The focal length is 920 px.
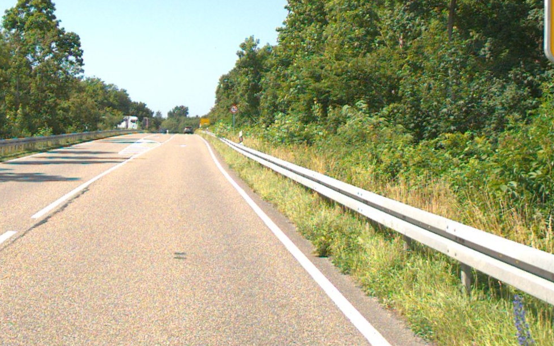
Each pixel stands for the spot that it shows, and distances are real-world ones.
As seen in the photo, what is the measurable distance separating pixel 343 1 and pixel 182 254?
141 feet

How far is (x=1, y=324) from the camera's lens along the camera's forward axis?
7003 mm

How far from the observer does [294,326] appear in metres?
7.34

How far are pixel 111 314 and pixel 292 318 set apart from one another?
4.91 ft

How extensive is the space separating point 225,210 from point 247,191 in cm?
468

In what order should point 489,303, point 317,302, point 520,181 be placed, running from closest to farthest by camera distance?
1. point 489,303
2. point 317,302
3. point 520,181

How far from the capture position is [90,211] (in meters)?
16.0

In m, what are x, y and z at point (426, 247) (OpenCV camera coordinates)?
(1.58, 0.75, 10.00)

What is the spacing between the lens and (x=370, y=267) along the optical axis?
9586 millimetres

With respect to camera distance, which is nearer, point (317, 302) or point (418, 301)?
point (418, 301)

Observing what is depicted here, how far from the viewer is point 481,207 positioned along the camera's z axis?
520 inches

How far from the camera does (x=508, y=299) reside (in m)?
7.35

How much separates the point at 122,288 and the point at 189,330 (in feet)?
6.10

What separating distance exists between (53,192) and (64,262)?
10198 mm

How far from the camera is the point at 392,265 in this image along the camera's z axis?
9.33 m

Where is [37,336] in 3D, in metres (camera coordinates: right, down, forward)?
(-1.78, 1.16, 6.79)

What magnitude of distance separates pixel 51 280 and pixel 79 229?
4358mm

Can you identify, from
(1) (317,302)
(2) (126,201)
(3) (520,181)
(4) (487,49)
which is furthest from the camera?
(4) (487,49)

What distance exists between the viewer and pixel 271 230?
13857 mm

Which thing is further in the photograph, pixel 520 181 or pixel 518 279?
pixel 520 181

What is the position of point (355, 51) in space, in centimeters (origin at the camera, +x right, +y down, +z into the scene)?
(436, -648, 5170)

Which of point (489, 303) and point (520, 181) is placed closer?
point (489, 303)

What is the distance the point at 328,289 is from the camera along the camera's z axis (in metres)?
8.92
